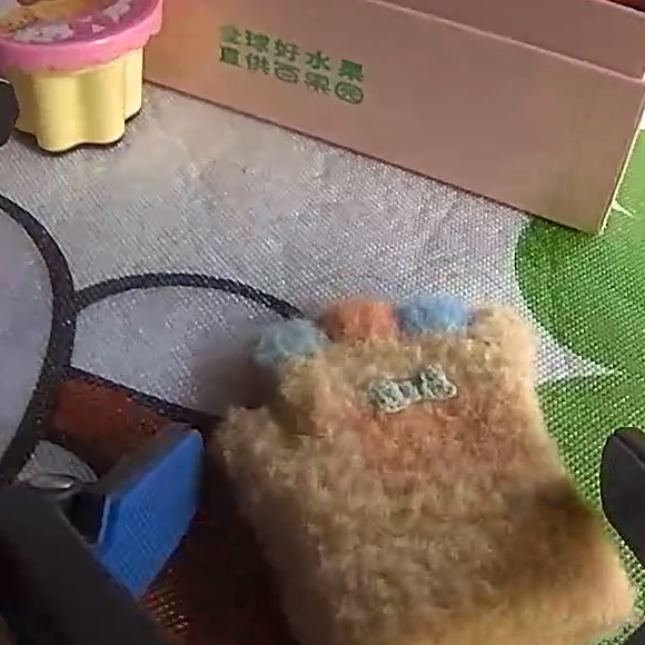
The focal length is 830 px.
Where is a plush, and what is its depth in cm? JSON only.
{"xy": [422, 524], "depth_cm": 13.4}
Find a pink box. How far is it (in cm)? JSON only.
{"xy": [489, 82], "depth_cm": 21.7}
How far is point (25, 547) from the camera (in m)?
0.075
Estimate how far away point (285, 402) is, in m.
0.161
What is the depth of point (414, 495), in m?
0.142
